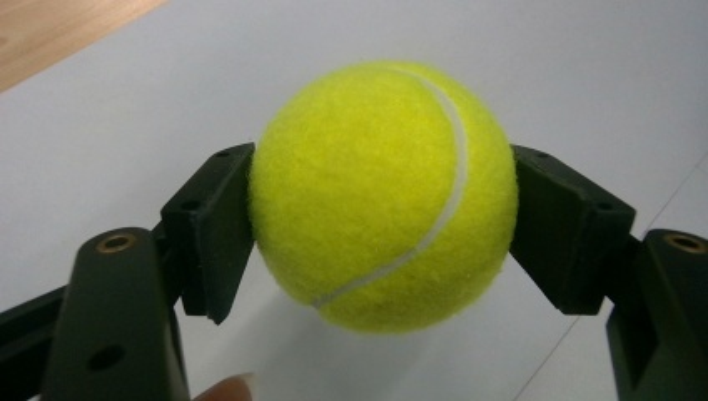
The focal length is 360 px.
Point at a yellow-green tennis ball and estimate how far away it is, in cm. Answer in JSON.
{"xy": [384, 177], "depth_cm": 7.8}
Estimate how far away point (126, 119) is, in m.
0.200
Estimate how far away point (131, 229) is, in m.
0.078
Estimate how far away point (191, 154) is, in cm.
19.5
